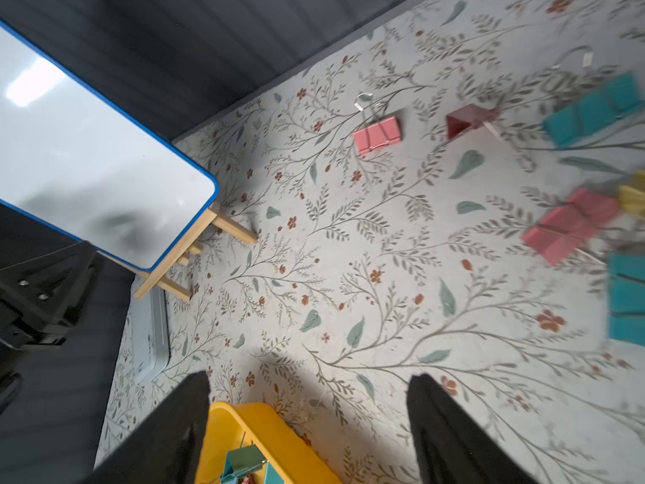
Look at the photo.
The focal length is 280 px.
In gripper terms, how much left/right and up/down until the tool tip points at the pink clip at (x=576, y=220)?
Right by 0.176 meters / up by 0.007 meters
In the approach direction, what's the distance between the fingertips and the pink clip at (x=576, y=220)?
0.109 meters
